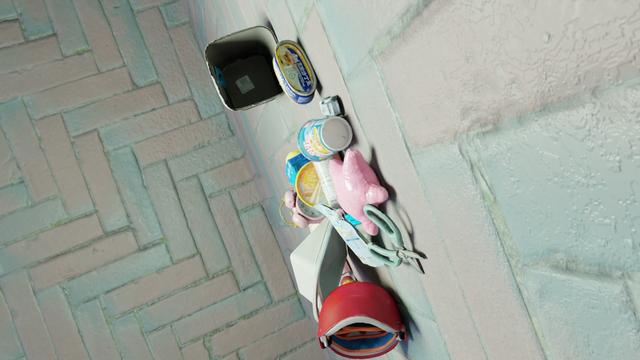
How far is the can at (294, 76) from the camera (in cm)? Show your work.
Edge pixels: (281, 41), (307, 103)
True size parallel to the image plane ≈ 15.4 cm
Size in pixels = sqrt((307 - 281)^2 + (103 - 41)^2) = 67 px
Focal length ≈ 460 px
Depth = focal length * true size / size in pixels = 460 * 15.4 / 67 = 105.7 cm
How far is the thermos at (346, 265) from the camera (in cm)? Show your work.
Edge pixels: (315, 223), (349, 275)
True size parallel to the image plane ≈ 19.3 cm
Size in pixels = sqrt((349 - 315)^2 + (275 - 223)^2) = 62 px
Depth = focal length * true size / size in pixels = 460 * 19.3 / 62 = 143.2 cm
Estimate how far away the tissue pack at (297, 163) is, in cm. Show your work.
Edge pixels: (306, 157), (289, 182)
True size parallel to the image plane ≈ 8.4 cm
Size in pixels = sqrt((306 - 289)^2 + (182 - 157)^2) = 30 px
Depth = focal length * true size / size in pixels = 460 * 8.4 / 30 = 128.8 cm
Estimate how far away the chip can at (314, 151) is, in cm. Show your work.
Edge pixels: (322, 118), (333, 208)
True size parallel to the image plane ≈ 21.3 cm
Size in pixels = sqrt((333 - 322)^2 + (208 - 118)^2) = 91 px
Depth = focal length * true size / size in pixels = 460 * 21.3 / 91 = 107.7 cm
